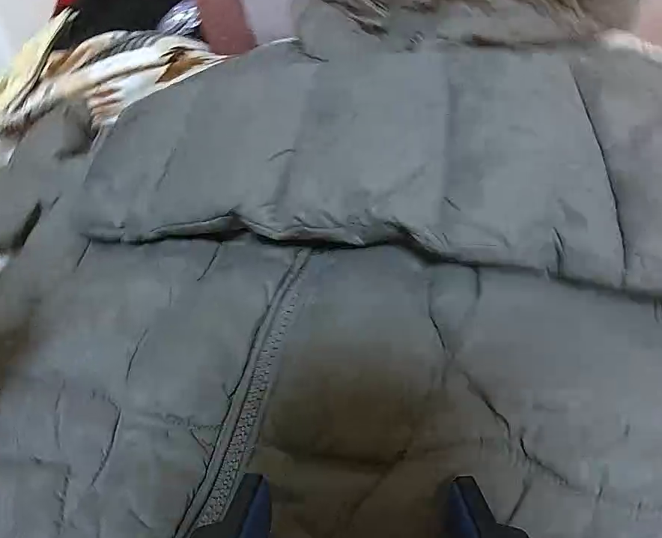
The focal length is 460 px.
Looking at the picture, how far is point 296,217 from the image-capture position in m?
0.188

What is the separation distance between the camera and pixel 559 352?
125mm

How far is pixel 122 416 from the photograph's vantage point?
154 mm

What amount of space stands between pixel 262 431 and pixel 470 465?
0.213ft

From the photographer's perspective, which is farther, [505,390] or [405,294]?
[405,294]

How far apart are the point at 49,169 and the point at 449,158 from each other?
0.283 meters

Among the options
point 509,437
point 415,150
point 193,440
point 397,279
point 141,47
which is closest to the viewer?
point 509,437

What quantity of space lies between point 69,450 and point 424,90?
0.221 metres

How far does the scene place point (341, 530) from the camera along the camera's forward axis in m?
0.108

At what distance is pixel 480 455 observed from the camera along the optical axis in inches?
4.44

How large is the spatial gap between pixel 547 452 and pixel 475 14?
0.311 metres

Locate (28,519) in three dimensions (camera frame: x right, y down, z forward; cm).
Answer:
(-12.2, 9.0, 13.2)

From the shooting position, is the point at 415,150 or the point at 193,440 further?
the point at 415,150

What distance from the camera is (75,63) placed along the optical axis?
1.973ft

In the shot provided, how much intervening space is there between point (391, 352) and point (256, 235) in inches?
3.49

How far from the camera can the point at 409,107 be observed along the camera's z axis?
202 mm

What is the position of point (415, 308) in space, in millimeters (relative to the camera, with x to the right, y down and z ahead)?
(29, 13, 153)

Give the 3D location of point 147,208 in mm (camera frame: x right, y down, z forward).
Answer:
(-89, -32, 213)

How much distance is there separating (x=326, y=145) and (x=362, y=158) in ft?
0.061

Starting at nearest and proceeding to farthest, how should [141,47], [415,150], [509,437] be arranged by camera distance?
[509,437], [415,150], [141,47]

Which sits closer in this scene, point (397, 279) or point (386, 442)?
point (386, 442)

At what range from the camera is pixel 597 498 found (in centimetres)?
9.4

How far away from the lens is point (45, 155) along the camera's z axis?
30.3 cm
